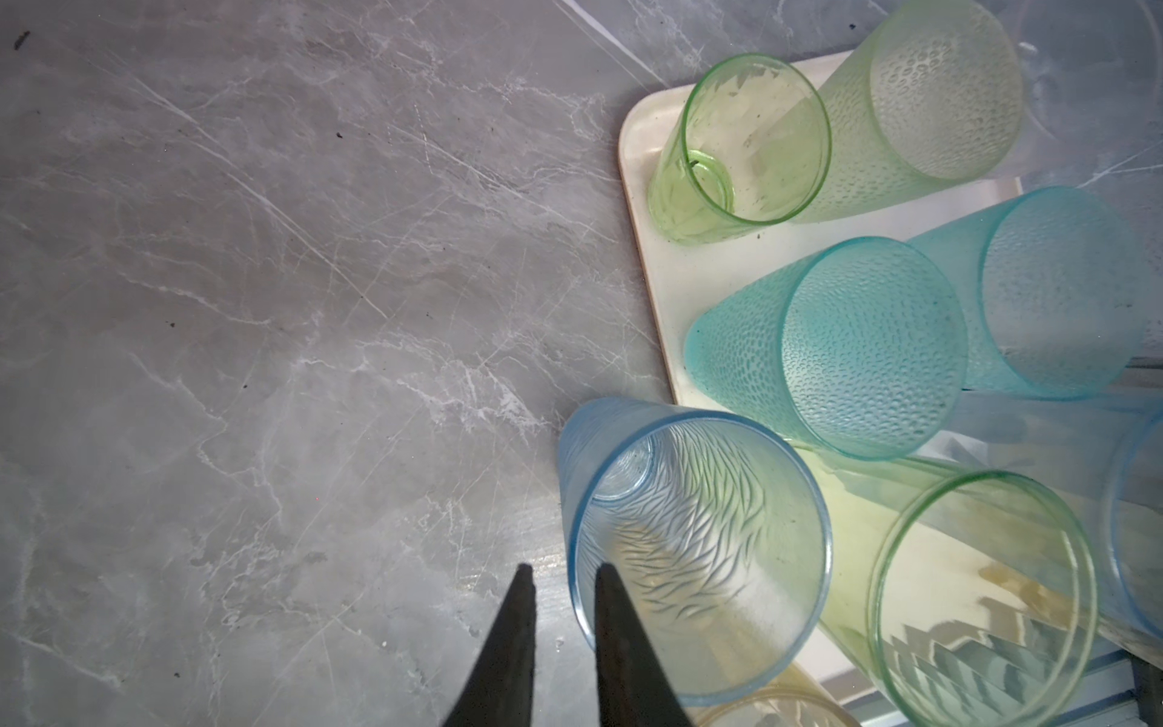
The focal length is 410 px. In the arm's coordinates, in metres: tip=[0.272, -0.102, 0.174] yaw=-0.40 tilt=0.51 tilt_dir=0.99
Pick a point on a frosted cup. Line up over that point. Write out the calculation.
Frosted cup: at (692, 503)
Going straight down, the gripper lands at: (536, 453)
Offset right in the image ~ 0.078 m
Offset up in the image ~ -0.015 m
Image right, in the arm's axes = (cos(yaw), sin(yaw)) = (cos(-0.40), sin(-0.40)) = (0.921, -0.389)
Image up, in the arm's axes = (-sin(yaw), cos(yaw)) = (0.389, 0.921)
Move = offset right * image right + offset up * image up = 0.078 * (0.921, -0.389) + (-0.015) * (0.389, 0.921) = (0.066, -0.044) m
Goal = tip + move = (0.272, -0.102) + (0.066, -0.044) = (0.338, -0.146) m
Distance to move = sqrt(0.066**2 + (-0.044)**2) = 0.079 m
Lined up before moving (within 0.02 m)? 0.079 >= 0.02, so no
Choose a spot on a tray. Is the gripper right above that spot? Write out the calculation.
Tray: at (692, 276)
Going straight down, the gripper lands at: (536, 453)
Offset right in the image ~ 0.102 m
Offset up in the image ~ 0.106 m
Image right, in the arm's axes = (cos(yaw), sin(yaw)) = (cos(-0.40), sin(-0.40)) = (0.921, -0.389)
Image up, in the arm's axes = (-sin(yaw), cos(yaw)) = (0.389, 0.921)
Move = offset right * image right + offset up * image up = 0.102 * (0.921, -0.389) + 0.106 * (0.389, 0.921) = (0.135, 0.058) m
Goal = tip + move = (0.272, -0.102) + (0.135, 0.058) = (0.407, -0.044) m
Distance to move = sqrt(0.135**2 + 0.058**2) = 0.147 m
Lined up (within 0.02 m)? 0.147 >= 0.02, so no
